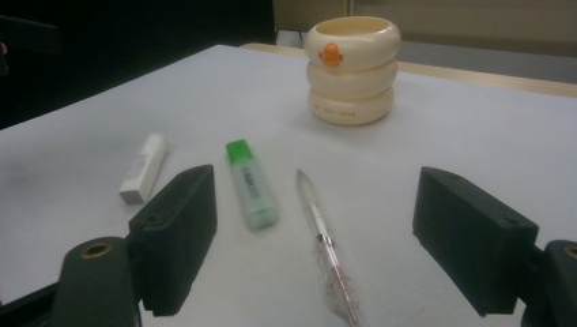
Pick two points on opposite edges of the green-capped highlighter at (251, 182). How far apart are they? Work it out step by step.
Real size ≈ 2.5 cm
Opposite edges: (236, 188), (263, 178)
Apparent size = √((263 − 236)² + (188 − 178)²) = 29 px
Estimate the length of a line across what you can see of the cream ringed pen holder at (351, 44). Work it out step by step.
Real size ≈ 9.5 cm
Opposite edges: (308, 70), (396, 70)
Apparent size = 396 − 308 = 88 px
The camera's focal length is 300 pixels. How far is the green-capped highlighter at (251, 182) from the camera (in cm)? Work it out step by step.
Distance from the camera = focal length × real size ÷ apparent size = 300 × 2.5 ÷ 29 = 25.9 cm
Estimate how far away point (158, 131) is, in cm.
38.3
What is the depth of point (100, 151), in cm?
35.8
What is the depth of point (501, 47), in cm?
135.2
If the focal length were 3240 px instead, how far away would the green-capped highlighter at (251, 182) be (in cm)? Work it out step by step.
Distance from the camera = focal length × real size ÷ apparent size = 3240 × 2.5 ÷ 29 = 279.3 cm
